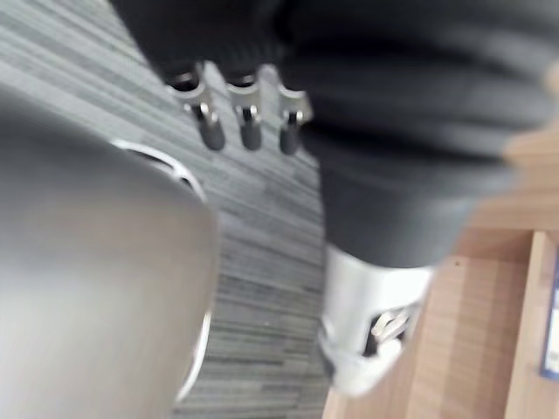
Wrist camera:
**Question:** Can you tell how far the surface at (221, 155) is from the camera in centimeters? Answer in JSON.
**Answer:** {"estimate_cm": 64.4}

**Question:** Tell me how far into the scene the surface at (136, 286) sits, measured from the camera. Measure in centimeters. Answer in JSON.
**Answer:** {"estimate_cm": 8.2}

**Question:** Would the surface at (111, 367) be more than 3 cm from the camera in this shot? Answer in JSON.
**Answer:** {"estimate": true}

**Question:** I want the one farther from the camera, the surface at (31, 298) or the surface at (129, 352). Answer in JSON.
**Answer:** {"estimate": "surface at (129, 352)"}

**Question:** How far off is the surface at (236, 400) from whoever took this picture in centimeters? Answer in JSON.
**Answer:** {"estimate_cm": 65.6}

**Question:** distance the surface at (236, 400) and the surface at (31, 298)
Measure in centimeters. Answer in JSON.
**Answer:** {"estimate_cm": 74.3}

